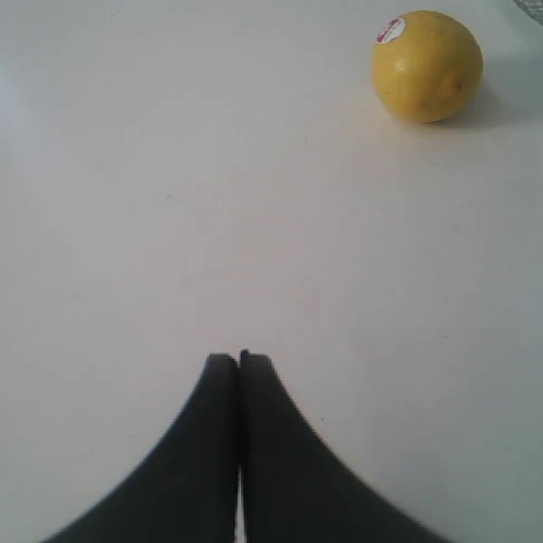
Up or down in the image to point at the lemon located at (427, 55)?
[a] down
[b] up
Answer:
b
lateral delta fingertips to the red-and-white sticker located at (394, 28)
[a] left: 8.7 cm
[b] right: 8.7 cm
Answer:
b
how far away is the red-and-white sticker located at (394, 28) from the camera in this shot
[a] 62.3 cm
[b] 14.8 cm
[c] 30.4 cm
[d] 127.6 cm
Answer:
c
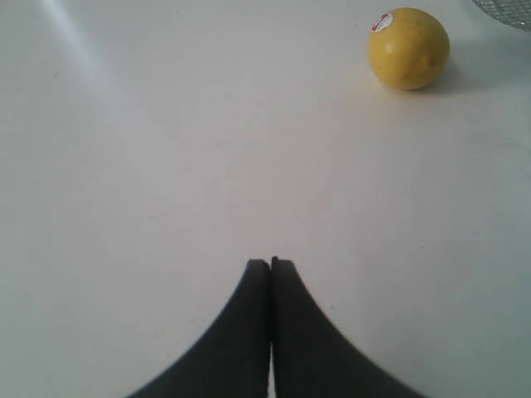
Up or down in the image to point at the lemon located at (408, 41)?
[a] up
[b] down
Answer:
a
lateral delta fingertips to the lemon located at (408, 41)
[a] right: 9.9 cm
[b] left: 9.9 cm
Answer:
a
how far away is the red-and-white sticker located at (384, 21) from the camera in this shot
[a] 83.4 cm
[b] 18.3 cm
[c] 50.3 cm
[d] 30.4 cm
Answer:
d
